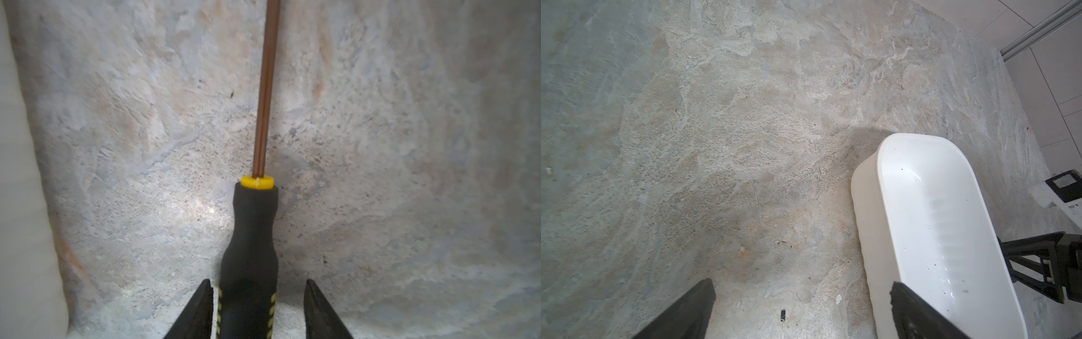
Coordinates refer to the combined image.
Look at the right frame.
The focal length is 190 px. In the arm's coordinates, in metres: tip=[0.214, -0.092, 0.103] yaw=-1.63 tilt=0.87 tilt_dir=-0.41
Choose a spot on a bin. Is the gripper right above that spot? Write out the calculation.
Bin: at (936, 219)
Going straight down, the gripper lands at: (767, 260)
Error right in the image ≈ 0.246 m
Error up in the image ≈ 0.044 m
Image right, in the arm's axes = (cos(yaw), sin(yaw)) = (cos(-1.63), sin(-1.63)) = (-0.059, -0.998)
Image up, in the arm's axes = (-sin(yaw), cos(yaw)) = (0.998, -0.059)
Move = error right * image right + error up * image up = 0.246 * (-0.059, -0.998) + 0.044 * (0.998, -0.059) = (0.029, -0.248) m
Target = tip + move = (0.214, -0.092) + (0.029, -0.248) = (0.243, -0.340) m
Length of the move = sqrt(0.029^2 + (-0.248)^2) = 0.250 m
Lined up (within 0.02 m)? 0.250 >= 0.02, so no
